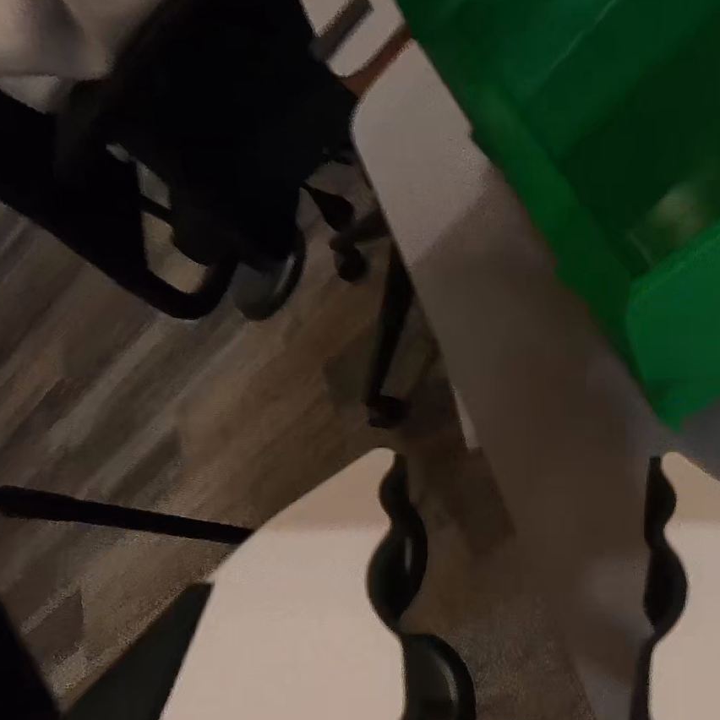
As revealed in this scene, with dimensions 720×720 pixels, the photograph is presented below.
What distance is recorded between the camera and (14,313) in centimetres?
305.9

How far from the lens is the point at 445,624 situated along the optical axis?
43.20 inches

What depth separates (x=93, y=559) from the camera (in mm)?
2026

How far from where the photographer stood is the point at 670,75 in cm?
26.8

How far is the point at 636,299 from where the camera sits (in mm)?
130

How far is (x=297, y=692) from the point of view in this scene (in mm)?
75

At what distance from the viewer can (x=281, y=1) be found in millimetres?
748

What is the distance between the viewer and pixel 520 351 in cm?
27.8

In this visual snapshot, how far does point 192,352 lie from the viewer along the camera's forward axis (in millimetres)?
1994
